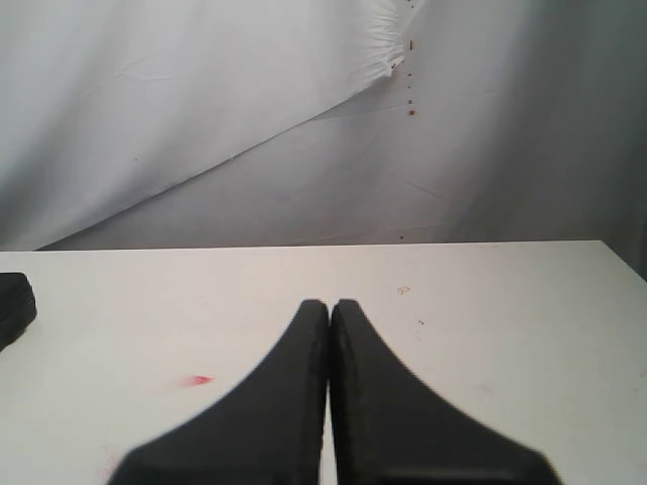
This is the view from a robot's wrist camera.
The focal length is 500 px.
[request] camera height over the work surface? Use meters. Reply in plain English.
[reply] The camera is at 0.308 metres.
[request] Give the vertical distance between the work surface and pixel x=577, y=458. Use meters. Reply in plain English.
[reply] Its height is 0.000 metres.
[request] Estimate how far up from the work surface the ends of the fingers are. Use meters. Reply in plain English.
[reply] The tips are 0.231 metres up.
